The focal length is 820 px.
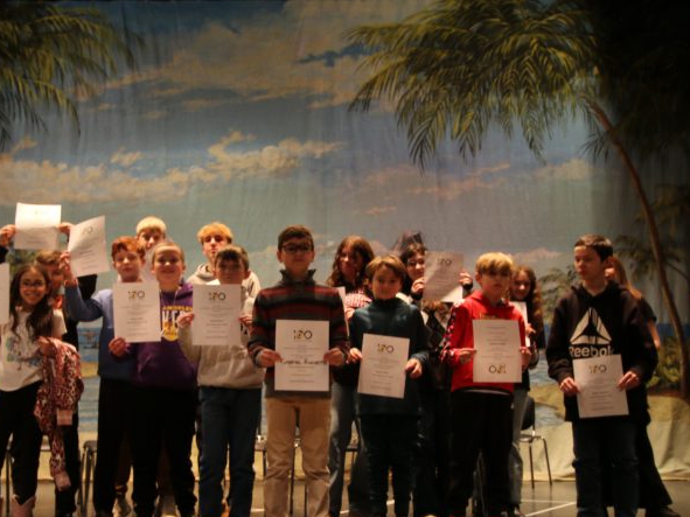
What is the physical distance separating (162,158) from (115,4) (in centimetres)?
150

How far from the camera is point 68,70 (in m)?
7.48

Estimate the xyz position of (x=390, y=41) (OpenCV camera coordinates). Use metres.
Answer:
(0.40, -1.98, 7.74)

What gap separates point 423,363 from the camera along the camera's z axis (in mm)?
3470

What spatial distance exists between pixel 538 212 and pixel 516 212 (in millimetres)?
199

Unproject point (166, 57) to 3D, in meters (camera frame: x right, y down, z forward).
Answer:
(-1.66, -1.87, 7.61)

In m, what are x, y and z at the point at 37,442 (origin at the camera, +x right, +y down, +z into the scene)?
(-1.24, 0.74, 3.17)

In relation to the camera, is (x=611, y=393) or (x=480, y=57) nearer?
(x=611, y=393)

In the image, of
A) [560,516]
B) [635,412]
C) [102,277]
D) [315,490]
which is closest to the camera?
[315,490]

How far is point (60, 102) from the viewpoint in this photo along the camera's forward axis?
7.45m

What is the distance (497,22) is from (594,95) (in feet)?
3.59

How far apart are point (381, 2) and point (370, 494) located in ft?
17.5

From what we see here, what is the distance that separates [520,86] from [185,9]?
10.3ft

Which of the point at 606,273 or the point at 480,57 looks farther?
the point at 480,57

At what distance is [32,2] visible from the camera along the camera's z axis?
24.5ft

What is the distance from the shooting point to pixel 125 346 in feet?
11.1

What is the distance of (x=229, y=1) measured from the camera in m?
7.71

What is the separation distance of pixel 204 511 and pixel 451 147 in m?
5.13

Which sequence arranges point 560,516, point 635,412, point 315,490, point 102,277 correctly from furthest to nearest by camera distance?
point 102,277 > point 560,516 > point 635,412 > point 315,490

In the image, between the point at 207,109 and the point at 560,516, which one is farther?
the point at 207,109

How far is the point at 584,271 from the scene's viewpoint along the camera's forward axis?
373 cm

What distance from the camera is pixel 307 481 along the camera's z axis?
10.3 ft

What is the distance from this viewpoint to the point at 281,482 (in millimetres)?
3044
